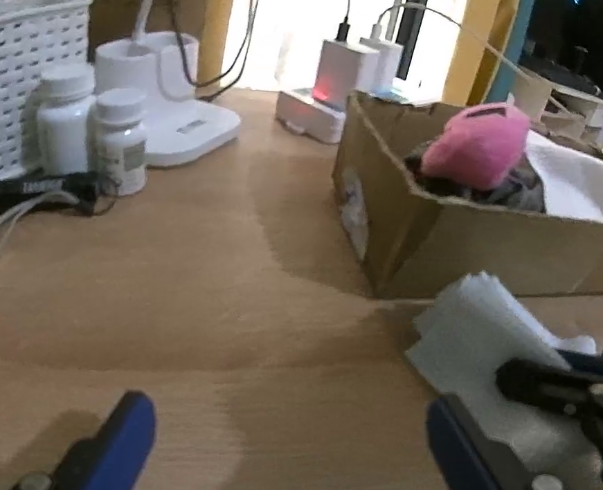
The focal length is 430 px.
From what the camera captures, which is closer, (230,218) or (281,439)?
(281,439)

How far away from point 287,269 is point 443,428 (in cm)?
13.5

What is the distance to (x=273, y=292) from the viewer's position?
206 mm

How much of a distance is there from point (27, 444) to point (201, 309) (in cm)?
9.9

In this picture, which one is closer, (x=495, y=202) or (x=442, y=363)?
(x=442, y=363)

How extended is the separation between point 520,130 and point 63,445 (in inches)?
9.98

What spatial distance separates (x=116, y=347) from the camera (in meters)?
0.164

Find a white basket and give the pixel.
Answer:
(14, 71)

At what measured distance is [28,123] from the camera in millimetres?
226

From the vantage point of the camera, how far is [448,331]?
17.6cm

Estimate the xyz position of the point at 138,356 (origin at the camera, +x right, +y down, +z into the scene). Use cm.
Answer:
(-6.8, 4.5, 16.3)

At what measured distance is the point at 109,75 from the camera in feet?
0.837

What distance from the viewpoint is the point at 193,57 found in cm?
30.7

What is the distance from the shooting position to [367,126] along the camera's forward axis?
0.217m

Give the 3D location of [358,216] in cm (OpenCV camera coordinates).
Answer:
(3.1, -1.6, 23.3)

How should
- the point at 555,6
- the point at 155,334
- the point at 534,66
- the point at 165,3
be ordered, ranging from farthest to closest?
1. the point at 555,6
2. the point at 534,66
3. the point at 165,3
4. the point at 155,334

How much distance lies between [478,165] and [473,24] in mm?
915

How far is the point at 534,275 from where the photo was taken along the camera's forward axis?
217 mm
